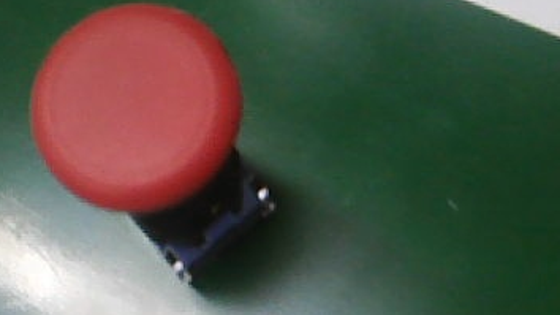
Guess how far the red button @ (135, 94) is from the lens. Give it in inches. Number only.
5.2

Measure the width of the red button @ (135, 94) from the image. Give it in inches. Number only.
1.4

